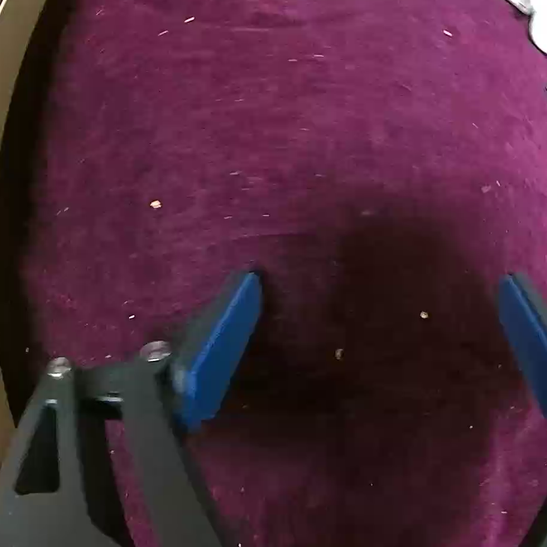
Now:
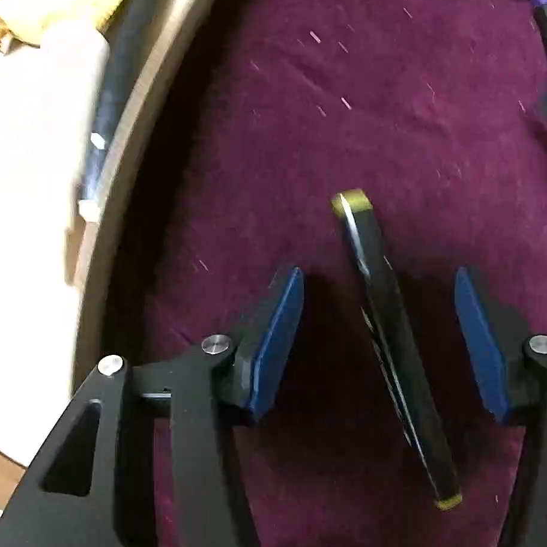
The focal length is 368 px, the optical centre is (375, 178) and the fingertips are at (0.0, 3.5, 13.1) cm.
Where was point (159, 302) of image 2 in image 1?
[31, 259]
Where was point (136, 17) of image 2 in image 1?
out of view
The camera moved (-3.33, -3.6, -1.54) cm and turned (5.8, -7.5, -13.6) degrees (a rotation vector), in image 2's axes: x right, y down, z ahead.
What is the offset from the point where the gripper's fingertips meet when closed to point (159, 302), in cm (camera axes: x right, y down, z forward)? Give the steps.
In image 1: (31, 259)
Lens distortion: too large to triangulate
Depth by eye ≈ 11.4 cm
Right of the camera ≈ -8.0 cm
Down from the camera ≈ 4.6 cm
From the fingertips = (right, down, depth) - fingertips = (-8.0, 4.6, 11.4) - (0.0, 3.5, 13.1) = (-8.0, 1.1, -1.7) cm
Between the fingers? no
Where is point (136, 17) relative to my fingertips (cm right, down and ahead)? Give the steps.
In image 1: out of view, so can't triangulate
Depth by eye ≈ 12.2 cm
Right of the camera ≈ -10.2 cm
Down from the camera ≈ -6.9 cm
From the fingertips = (right, down, depth) - fingertips = (-10.2, -6.9, 12.2) - (0.0, 3.5, 13.1) = (-10.2, -10.4, -0.9) cm
Between the fingers? no
